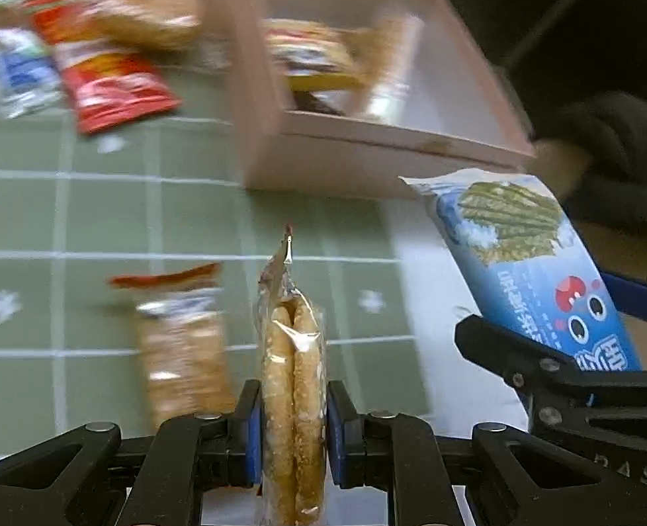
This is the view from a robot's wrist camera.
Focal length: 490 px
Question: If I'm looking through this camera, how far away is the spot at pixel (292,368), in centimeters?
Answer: 12.8 cm

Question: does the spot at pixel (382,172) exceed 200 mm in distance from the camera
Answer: yes

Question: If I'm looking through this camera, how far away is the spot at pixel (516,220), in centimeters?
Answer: 20.0 cm

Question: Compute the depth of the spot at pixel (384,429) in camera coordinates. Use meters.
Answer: 0.104 m

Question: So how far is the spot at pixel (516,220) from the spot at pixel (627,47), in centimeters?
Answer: 215.2 cm

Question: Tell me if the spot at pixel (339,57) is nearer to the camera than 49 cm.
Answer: yes

